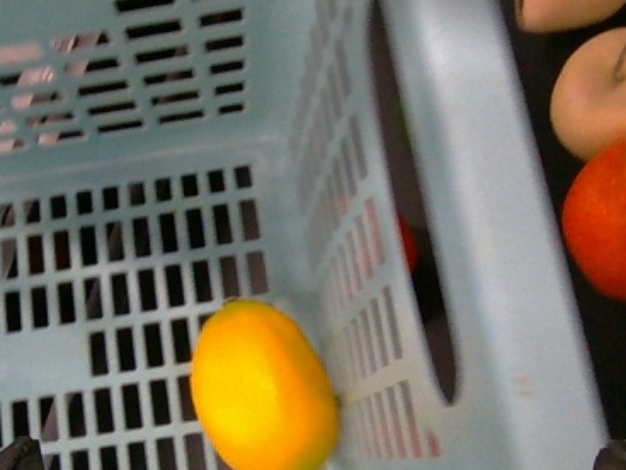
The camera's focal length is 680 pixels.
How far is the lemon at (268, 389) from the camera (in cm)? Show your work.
Physical span: about 5.9 cm
Edges: (205, 431), (319, 357)
Apparent span = sqrt((319 - 205)^2 + (431 - 357)^2) = 136 px
Depth = focal length * physical span / apparent span = 680 * 5.9 / 136 = 29.5 cm
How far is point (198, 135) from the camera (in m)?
0.349
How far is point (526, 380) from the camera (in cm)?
13.1
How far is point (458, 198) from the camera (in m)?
0.141
